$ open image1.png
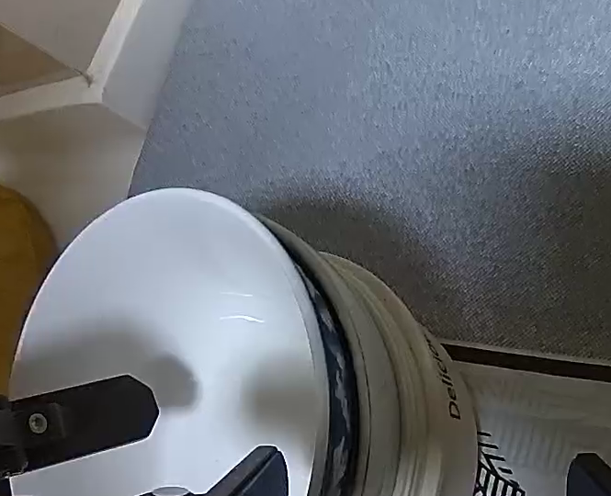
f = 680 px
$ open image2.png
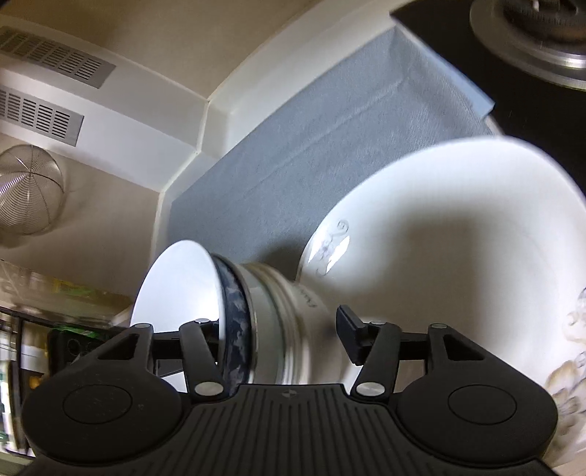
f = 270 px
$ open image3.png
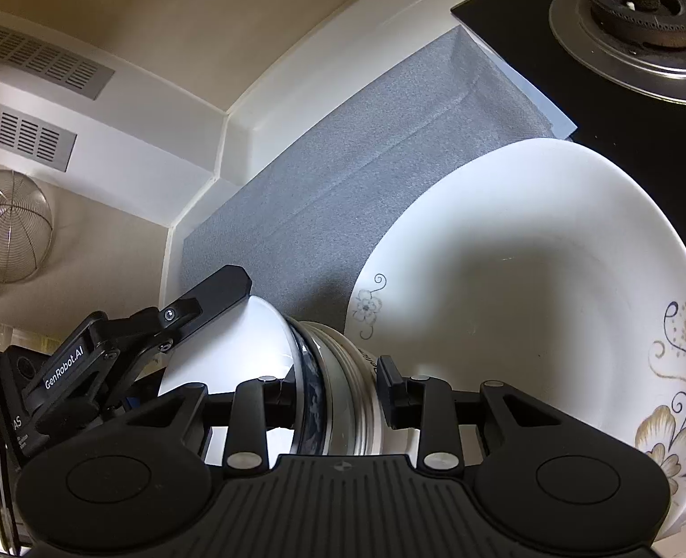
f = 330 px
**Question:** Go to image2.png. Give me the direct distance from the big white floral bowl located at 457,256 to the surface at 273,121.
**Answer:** Approx. 12.4 inches.

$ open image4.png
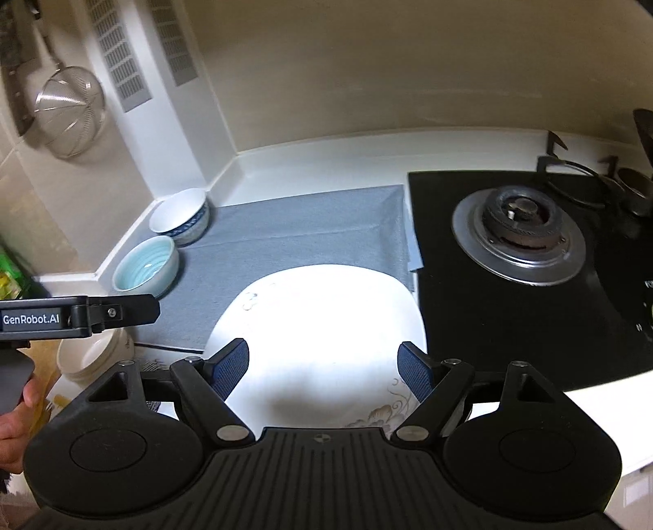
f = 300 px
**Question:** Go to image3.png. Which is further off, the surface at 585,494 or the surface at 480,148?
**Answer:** The surface at 480,148.

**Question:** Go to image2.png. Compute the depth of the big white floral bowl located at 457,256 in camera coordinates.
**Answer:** Approx. 6.1 inches.

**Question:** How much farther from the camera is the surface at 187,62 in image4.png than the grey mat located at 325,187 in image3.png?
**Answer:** 3.1 inches.

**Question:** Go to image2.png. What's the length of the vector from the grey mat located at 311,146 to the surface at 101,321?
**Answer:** Approx. 25.9 inches.

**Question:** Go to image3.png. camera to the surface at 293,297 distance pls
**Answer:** Approx. 12.8 inches.

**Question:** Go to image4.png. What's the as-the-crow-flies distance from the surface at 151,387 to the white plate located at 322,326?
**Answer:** Approx. 9.2 inches.

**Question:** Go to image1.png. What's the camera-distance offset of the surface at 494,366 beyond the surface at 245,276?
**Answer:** Approx. 1.9 inches.

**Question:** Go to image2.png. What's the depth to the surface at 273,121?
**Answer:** Approx. 14.5 inches.

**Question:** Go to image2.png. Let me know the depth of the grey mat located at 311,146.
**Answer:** Approx. 11.9 inches.

